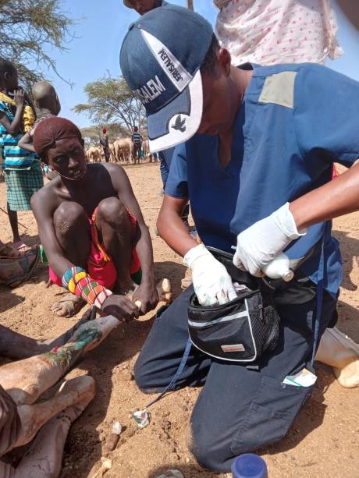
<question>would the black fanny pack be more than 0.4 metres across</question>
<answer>no</answer>
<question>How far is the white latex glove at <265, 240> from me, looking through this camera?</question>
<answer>1.2 metres</answer>
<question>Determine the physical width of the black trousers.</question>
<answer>0.4 metres</answer>
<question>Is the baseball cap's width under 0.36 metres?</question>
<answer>yes</answer>
